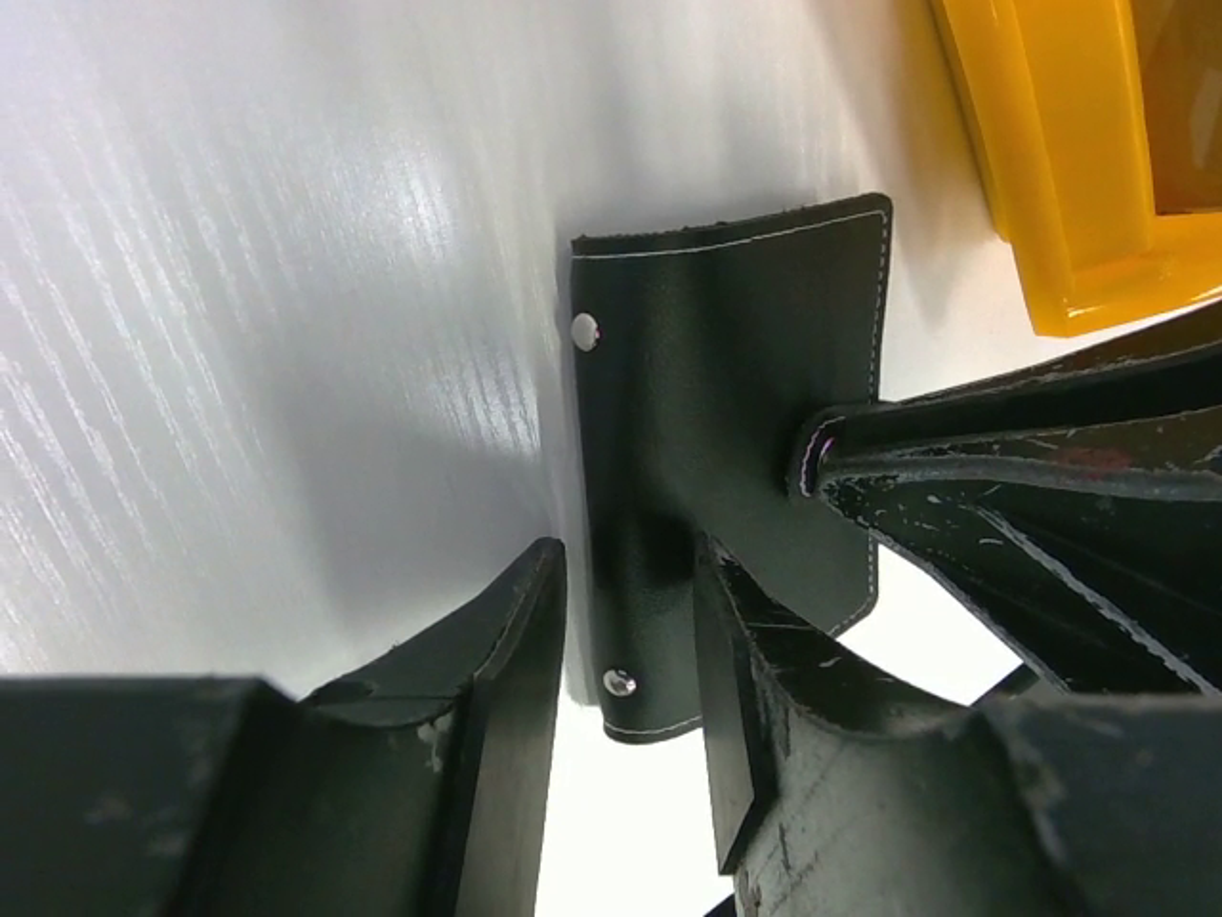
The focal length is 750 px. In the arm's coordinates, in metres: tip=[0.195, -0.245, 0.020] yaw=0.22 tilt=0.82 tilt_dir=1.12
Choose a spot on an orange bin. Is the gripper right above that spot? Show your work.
Orange bin: at (1093, 96)
Going straight down, the gripper lands at: (625, 555)
Offset right in the picture ≈ 0.091 m
Offset up in the picture ≈ 0.088 m
Picture right, in the arm's axes = (cos(yaw), sin(yaw)) = (cos(0.22), sin(0.22)) = (0.976, 0.218)
Picture up, in the arm's axes = (-sin(yaw), cos(yaw)) = (-0.218, 0.976)
Move = offset right × picture right + offset up × picture up = 0.091 × (0.976, 0.218) + 0.088 × (-0.218, 0.976) = (0.070, 0.106) m
New position = tip + move = (0.195, -0.245) + (0.070, 0.106) = (0.265, -0.139) m
Distance to move = √(0.070² + 0.106²) = 0.127 m
Lined up (within 0.02 m)? 0.127 ≥ 0.02, so no
